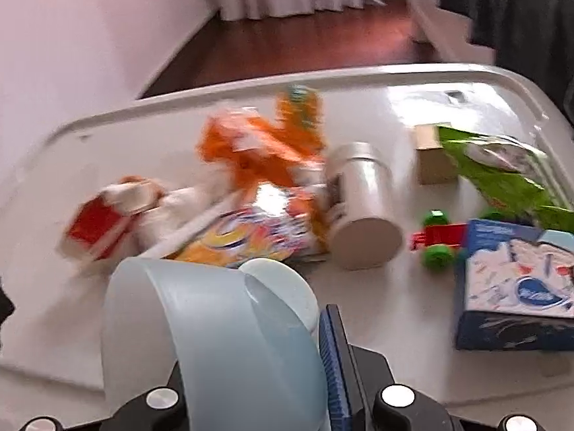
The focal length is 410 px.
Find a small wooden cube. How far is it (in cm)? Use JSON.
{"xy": [437, 166], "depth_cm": 29.1}
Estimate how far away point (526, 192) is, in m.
0.22
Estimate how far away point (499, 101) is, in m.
0.36
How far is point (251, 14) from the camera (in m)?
1.90
